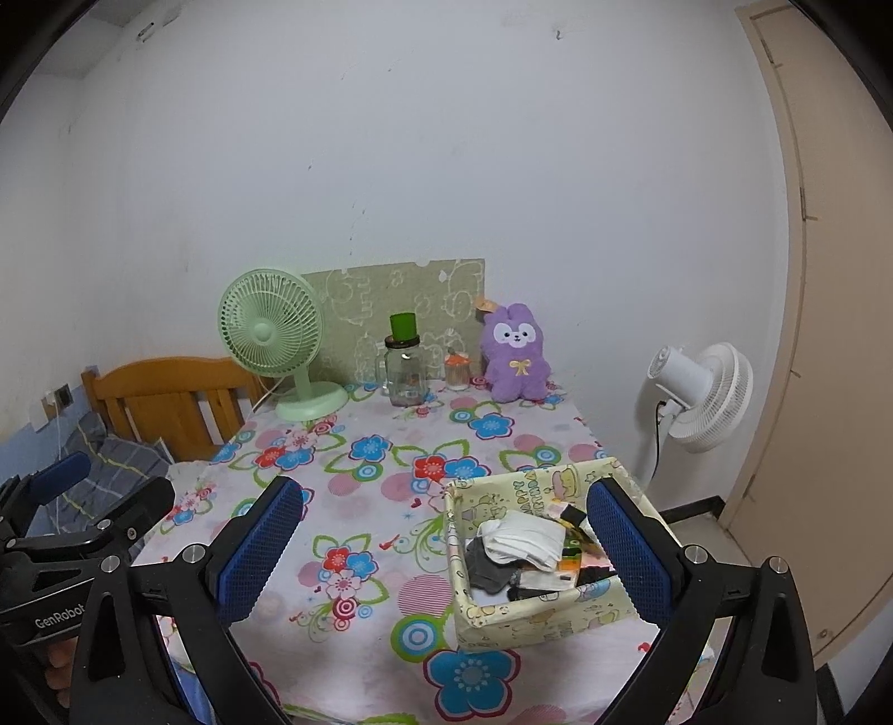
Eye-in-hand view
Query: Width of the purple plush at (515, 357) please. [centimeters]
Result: Best guess: 12.6 cm.
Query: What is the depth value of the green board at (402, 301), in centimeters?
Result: Approximately 76.9 cm.
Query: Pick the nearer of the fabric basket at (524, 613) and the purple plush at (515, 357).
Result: Going with the fabric basket.
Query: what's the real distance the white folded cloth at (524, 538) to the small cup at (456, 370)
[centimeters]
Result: The distance is about 50.5 cm.
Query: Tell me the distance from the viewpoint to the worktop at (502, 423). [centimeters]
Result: Approximately 62.2 cm.
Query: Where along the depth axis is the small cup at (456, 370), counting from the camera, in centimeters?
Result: Roughly 74.2 cm.
